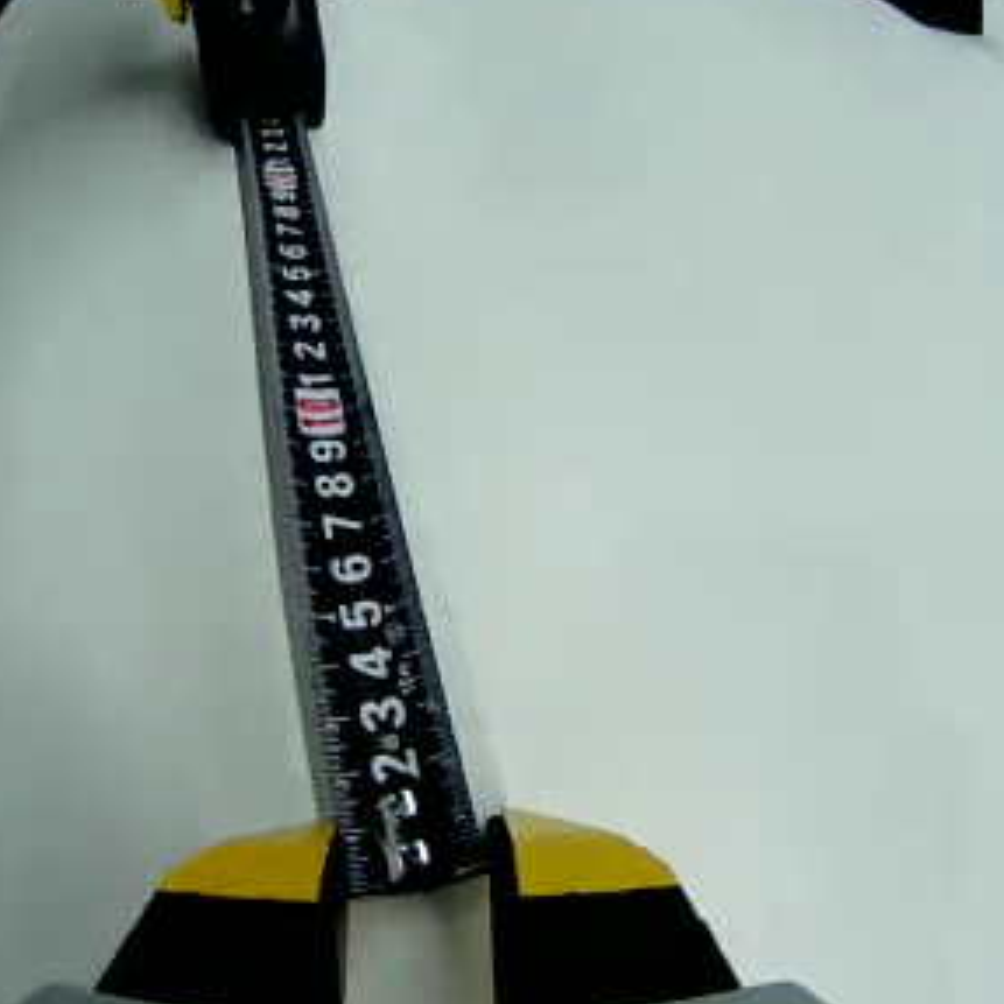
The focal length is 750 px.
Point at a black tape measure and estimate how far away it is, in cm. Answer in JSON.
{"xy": [393, 788], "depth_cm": 12.4}
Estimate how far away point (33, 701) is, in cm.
14.3
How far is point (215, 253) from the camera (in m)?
0.22
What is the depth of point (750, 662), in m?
0.14
